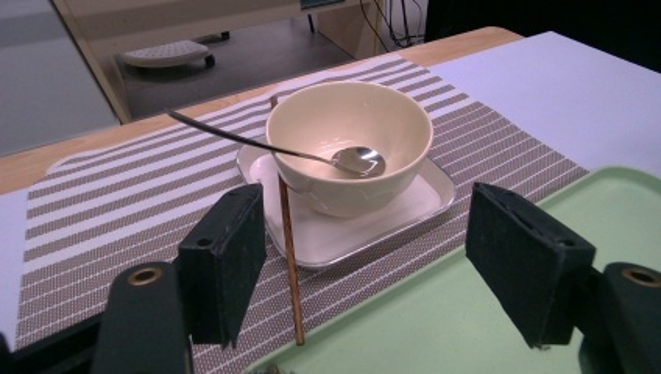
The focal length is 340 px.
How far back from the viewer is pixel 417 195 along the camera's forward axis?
0.926 ft

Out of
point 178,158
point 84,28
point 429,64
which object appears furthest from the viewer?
point 84,28

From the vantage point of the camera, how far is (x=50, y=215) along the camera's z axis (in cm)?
27.4

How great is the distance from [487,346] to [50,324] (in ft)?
0.885

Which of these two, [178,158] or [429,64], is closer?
[178,158]

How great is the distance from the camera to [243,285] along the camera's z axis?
0.271 feet

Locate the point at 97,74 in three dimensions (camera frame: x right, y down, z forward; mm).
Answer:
(-797, -386, 1144)

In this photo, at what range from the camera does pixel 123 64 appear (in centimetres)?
170.2

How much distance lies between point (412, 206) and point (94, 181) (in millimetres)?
280

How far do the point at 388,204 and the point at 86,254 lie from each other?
232 mm

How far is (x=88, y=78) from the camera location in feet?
3.682

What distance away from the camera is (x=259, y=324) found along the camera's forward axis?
0.692 ft

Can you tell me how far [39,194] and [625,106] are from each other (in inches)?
23.89

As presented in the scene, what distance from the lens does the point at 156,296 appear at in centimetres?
6.1

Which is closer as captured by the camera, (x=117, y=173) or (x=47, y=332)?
(x=47, y=332)

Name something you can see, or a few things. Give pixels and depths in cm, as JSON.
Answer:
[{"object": "spoon", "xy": [354, 161], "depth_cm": 28.9}, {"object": "cream bowl", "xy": [351, 141], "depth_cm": 30.2}, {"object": "small white plate", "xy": [406, 208], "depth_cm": 27.4}, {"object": "striped mat", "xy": [100, 218], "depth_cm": 27.1}, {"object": "thin brown chopstick", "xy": [287, 234], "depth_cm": 23.2}]

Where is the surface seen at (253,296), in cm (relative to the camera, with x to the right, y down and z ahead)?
(-5.2, 7.3, 22.4)

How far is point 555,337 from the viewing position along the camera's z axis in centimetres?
7.0
